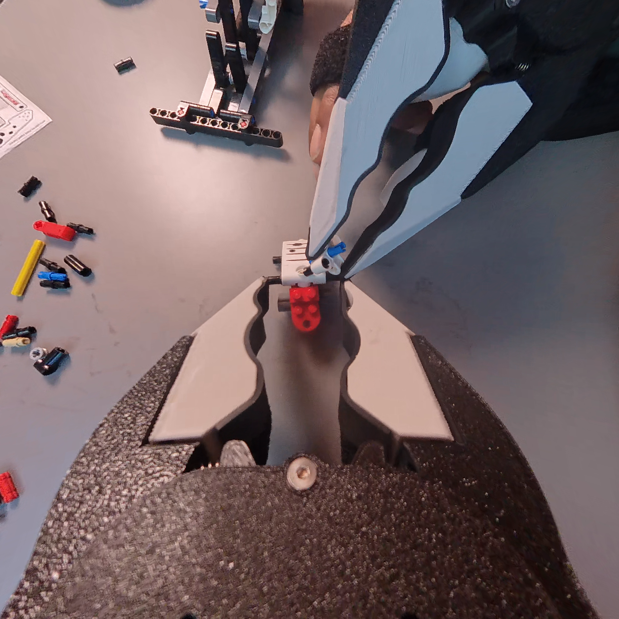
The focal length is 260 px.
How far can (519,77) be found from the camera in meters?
0.100

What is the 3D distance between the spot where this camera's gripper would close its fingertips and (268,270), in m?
0.037

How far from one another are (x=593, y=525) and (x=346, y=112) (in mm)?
231

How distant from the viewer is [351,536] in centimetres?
4.4

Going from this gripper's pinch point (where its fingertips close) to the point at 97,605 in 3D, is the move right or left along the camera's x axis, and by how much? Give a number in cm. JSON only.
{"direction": "left", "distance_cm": 3.0}

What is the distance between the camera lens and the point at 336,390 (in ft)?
0.503

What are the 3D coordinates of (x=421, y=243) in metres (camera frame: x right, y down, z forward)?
(0.077, -0.045, 0.177)

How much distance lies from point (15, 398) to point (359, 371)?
205 millimetres

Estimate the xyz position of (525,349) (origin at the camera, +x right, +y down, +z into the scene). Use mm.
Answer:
(131, 24, 158)

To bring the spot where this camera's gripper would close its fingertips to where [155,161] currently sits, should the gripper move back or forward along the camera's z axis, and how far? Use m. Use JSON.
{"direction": "forward", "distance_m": 0.045}

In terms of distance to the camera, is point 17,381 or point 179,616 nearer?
point 179,616

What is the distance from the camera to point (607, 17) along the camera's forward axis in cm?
9.2

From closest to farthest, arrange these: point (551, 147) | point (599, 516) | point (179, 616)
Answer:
point (179, 616) → point (599, 516) → point (551, 147)

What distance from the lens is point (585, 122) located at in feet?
0.617

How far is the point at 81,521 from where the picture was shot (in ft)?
0.159

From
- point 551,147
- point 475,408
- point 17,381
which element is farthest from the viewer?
point 551,147

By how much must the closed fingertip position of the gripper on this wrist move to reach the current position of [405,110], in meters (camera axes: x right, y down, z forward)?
(0.057, -0.104, 0.002)

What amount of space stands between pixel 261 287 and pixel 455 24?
0.434 feet

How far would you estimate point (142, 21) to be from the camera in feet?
0.777

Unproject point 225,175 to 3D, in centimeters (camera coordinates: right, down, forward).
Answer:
(-6.3, -10.0, 19.3)

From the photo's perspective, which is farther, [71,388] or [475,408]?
[71,388]

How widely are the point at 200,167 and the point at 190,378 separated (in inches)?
7.09

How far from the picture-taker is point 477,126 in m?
0.105

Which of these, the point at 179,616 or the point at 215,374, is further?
the point at 215,374

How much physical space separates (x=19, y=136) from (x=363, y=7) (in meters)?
0.272

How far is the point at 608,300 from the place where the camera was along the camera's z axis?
0.165 meters

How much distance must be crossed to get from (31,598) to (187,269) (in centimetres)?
15.7
